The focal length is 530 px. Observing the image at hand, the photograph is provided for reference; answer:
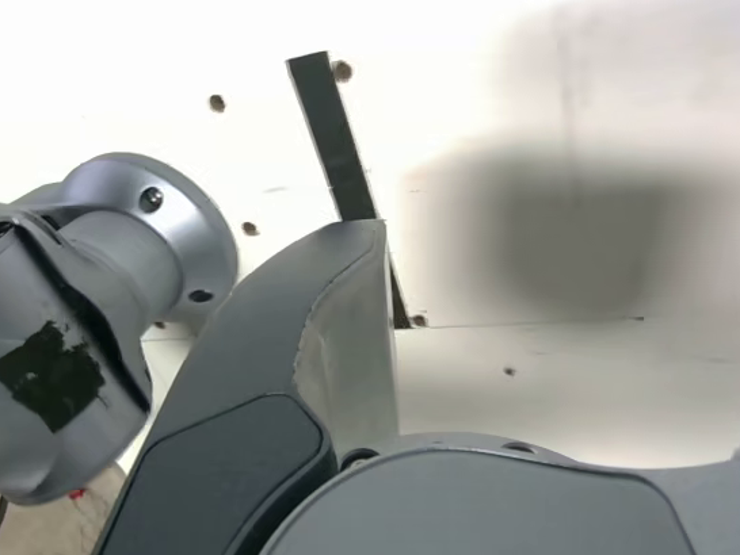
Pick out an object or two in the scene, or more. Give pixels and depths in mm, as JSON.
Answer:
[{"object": "strip", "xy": [344, 167], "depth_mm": 249}]

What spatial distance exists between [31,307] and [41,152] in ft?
0.417

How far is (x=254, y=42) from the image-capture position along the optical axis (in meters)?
0.226

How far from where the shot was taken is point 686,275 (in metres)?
0.237

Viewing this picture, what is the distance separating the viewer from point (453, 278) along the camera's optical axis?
0.269 metres

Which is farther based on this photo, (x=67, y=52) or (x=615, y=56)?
(x=67, y=52)

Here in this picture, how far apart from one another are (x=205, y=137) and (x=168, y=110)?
0.069 ft

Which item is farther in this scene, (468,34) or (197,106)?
(197,106)

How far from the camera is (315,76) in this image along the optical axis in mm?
228

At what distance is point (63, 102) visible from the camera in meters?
0.268

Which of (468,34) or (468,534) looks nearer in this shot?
(468,534)

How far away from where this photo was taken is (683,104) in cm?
19.8

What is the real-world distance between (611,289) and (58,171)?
0.299 meters

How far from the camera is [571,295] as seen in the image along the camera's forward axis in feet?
0.845

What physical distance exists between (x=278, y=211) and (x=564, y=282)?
14.7 centimetres

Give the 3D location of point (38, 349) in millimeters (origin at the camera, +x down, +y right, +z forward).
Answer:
(28, -128, 206)

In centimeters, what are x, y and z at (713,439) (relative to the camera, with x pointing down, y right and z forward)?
(9.0, 19.0, 28.7)

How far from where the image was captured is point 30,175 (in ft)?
0.988
